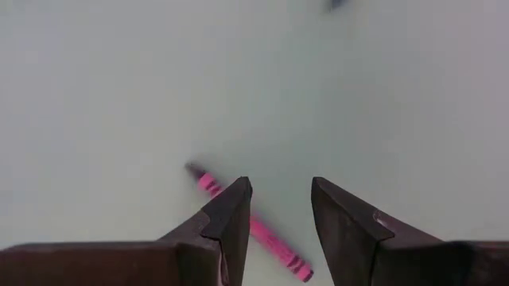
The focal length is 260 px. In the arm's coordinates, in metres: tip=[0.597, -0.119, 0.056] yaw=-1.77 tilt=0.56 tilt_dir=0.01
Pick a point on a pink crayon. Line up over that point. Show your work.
Pink crayon: at (264, 235)
Where the gripper would land: (284, 192)
Gap right in the image ≈ -0.013 m
Gap up in the image ≈ -0.026 m
Image right, in the arm's axes = (cos(yaw), sin(yaw)) = (cos(-1.77), sin(-1.77)) = (-0.198, -0.980)
Image up, in the arm's axes = (-sin(yaw), cos(yaw)) = (0.980, -0.198)
Move = gap right × image right + gap up × image up = -0.013 × (-0.198, -0.980) + (-0.026) × (0.980, -0.198) = (-0.023, 0.018) m
Goal = tip + move = (0.597, -0.119) + (-0.023, 0.018) = (0.574, -0.101) m
Length of the move = √((-0.023)² + 0.018²) = 0.029 m
Lined up to begin with (within 0.02 m)? 0.029 ≥ 0.02, so no
